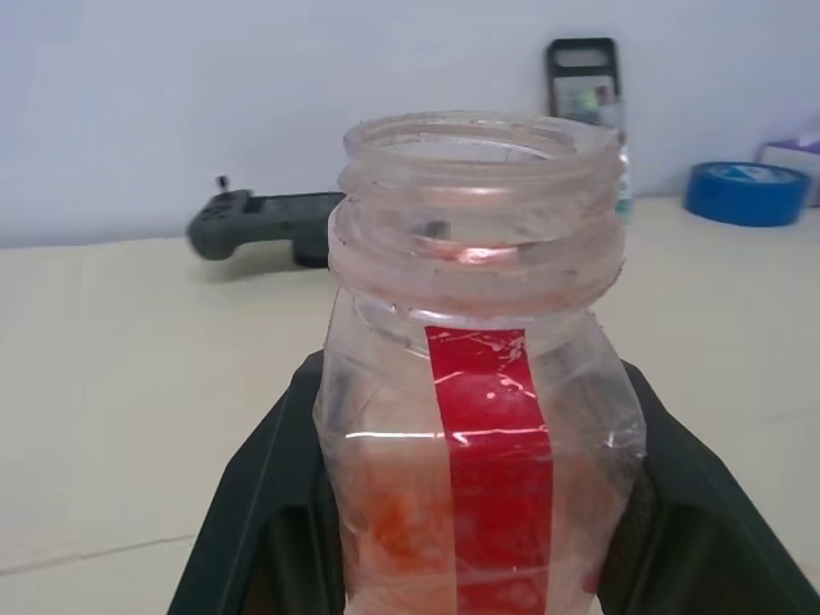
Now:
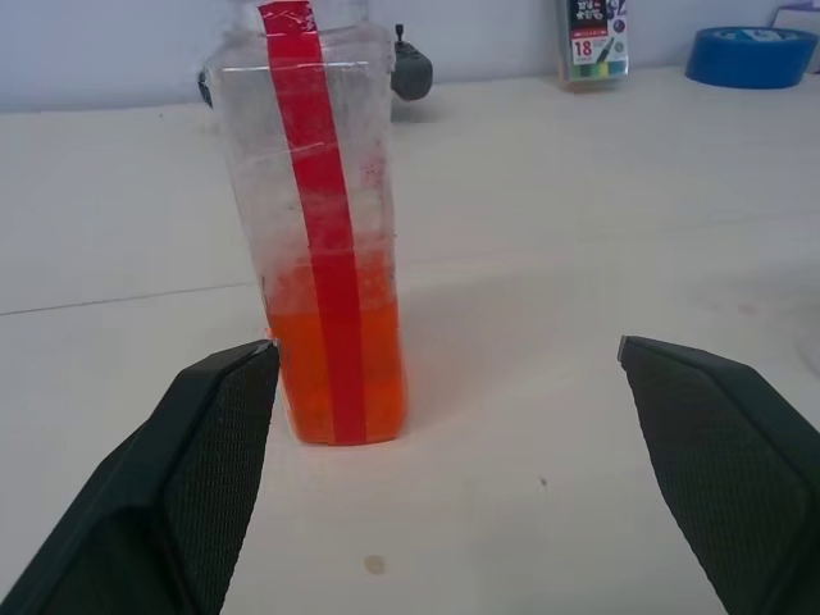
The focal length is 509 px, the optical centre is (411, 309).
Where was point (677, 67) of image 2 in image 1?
[674, 197]
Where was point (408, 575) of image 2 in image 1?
out of view
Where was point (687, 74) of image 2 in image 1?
[687, 207]
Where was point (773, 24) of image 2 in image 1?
[761, 160]
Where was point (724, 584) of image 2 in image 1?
on the gripper
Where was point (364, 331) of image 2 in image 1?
out of view
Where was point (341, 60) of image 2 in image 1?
moved
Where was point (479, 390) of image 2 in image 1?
out of view
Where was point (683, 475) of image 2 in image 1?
on the gripper
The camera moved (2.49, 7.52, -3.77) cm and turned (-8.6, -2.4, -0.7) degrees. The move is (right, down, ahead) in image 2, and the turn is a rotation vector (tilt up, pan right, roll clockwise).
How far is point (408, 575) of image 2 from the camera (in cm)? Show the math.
In image 1: out of view, so can't triangulate
Depth ≈ 14.5 cm
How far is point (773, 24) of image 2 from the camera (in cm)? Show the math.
In image 1: (761, 160)
Lens distortion: small
Corrected for the turn = (761, 160) rotated by (8.6, 2.4, 0.7) degrees = (818, 71)
Shift in y = 71 - 24 = 47 px
Pixels from centre = 71 - 309 = -238 px
Depth = (focal length · move down - pixels from centre · move ahead) / shift = (509 · 7.52 - (-238) · (-3.77)) / 47 = (3827.68 - 897.26) / 47 = 2930.42 / 47 = 62.3 cm
